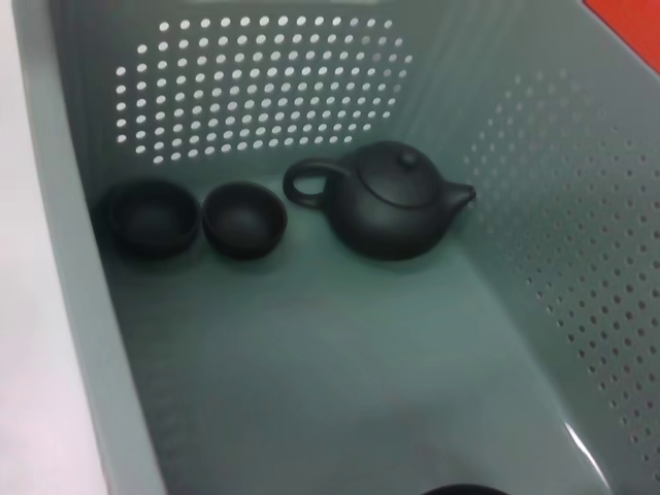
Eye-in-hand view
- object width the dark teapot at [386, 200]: 8.5 cm
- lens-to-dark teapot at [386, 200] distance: 36.2 cm
